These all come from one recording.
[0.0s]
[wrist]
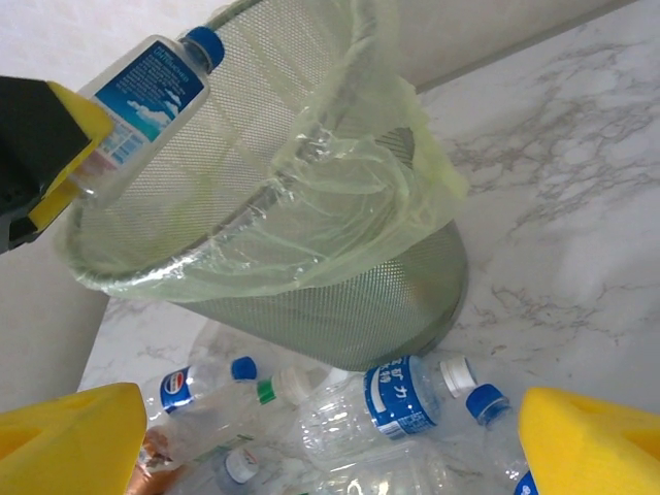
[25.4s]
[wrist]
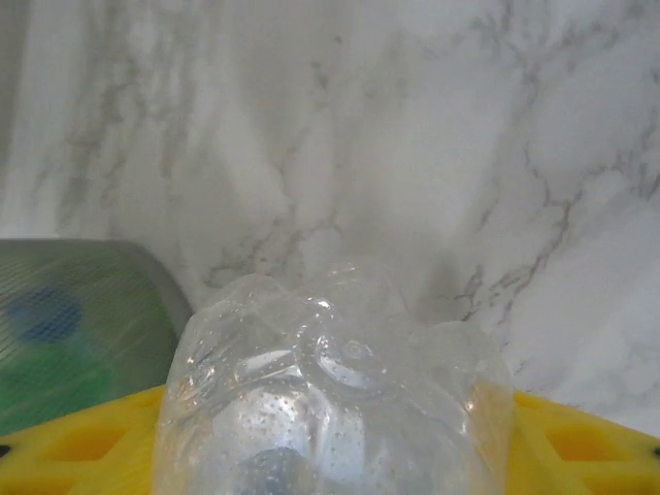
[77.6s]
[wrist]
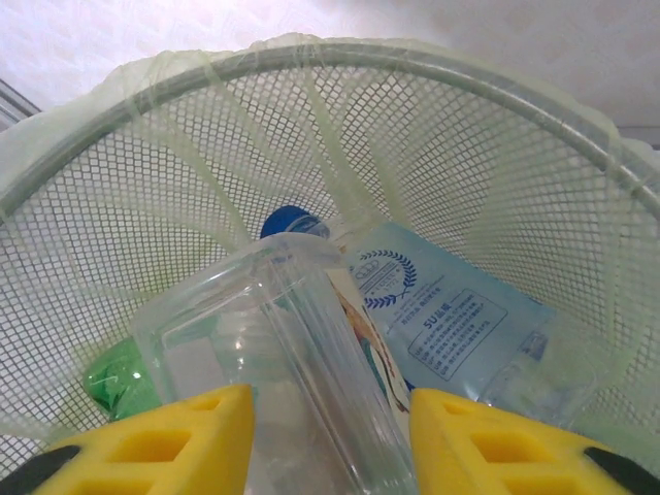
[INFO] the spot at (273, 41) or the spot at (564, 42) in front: The spot at (273, 41)
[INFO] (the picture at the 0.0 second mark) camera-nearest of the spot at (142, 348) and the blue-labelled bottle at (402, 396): The blue-labelled bottle at (402, 396)
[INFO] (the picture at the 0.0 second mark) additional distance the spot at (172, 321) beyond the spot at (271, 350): 13 cm
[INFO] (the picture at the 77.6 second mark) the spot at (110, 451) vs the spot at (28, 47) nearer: The spot at (110, 451)
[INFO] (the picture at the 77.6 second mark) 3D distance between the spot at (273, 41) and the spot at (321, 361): 12 cm
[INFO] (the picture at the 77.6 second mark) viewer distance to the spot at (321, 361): 13 cm
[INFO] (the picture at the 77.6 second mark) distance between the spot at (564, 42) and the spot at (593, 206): 31 cm
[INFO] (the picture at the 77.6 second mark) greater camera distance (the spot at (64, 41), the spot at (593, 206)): The spot at (64, 41)
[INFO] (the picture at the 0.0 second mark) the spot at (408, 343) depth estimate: 37 cm
